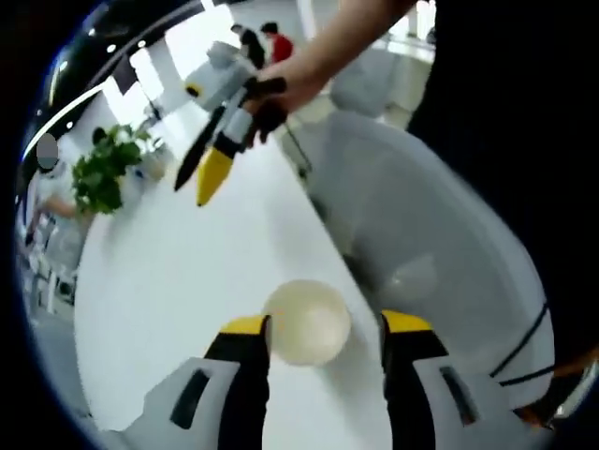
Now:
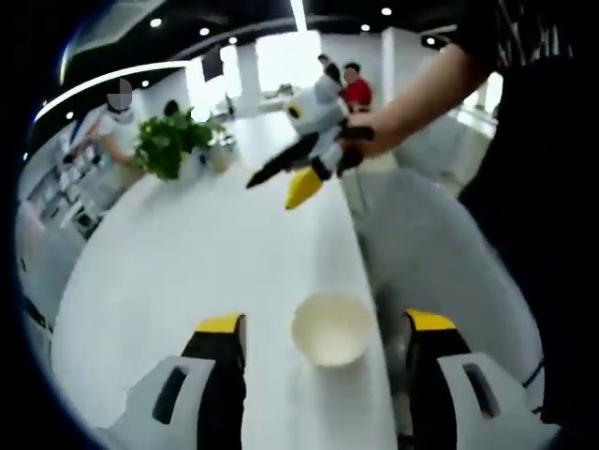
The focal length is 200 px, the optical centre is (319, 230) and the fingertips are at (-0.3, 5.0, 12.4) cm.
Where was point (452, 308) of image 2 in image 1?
[433, 254]
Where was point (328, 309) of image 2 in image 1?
[297, 301]
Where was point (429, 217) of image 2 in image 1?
[379, 159]
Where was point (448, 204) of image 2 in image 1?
[399, 140]
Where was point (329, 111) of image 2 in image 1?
[232, 74]
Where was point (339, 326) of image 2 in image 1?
[312, 317]
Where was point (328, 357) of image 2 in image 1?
[308, 353]
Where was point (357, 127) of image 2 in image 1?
[266, 82]
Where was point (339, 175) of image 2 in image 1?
[263, 141]
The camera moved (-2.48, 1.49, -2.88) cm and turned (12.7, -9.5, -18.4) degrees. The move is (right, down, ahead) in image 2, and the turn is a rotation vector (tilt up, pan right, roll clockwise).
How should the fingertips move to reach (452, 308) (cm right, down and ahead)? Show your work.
In image 1: (433, 254)
Lens distortion: too large to triangulate
Estimated depth ≈ 18.4 cm
Right of the camera ≈ 15.7 cm
Down from the camera ≈ 9.2 cm
Offset = (right, down, depth) - fingertips = (15.7, 9.2, 18.4) - (-0.3, 5.0, 12.4) = (16.0, 4.2, 6.0) cm
Between the fingers? no
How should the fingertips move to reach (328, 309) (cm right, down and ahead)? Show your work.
In image 1: (297, 301)
Lens distortion: small
Without the rotation = (297, 301) rotated by (-12.7, 9.5, 18.4) degrees = (298, 347)
Disparity in y = 347 - 309 = 38 px
Pixels from centre = 347 - 230 = 117 px
Depth = (focal length * move down - pixels from centre * move ahead) / disparity = (200 * 1.49 - 117 * (-2.88)) / 38 = (298 - (-336.96)) / 38 = 634.96 / 38 = 16.7 cm
Right of the camera ≈ 0.8 cm
Down from the camera ≈ 7.0 cm
Offset = (right, down, depth) - fingertips = (0.8, 7.0, 16.7) - (-0.3, 5.0, 12.4) = (1.1, 2.0, 4.3) cm
Between the fingers? no
